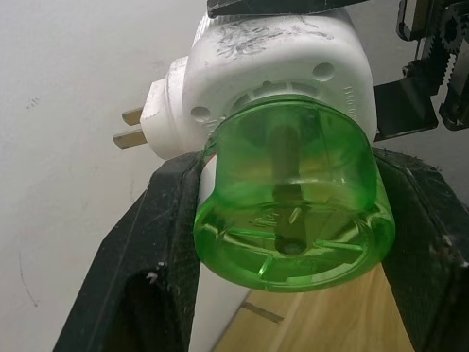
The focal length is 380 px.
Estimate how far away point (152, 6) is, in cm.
25.0
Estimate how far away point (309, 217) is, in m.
0.068
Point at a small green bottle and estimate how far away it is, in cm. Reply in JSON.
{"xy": [294, 214], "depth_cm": 6.8}
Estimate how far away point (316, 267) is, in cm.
7.9
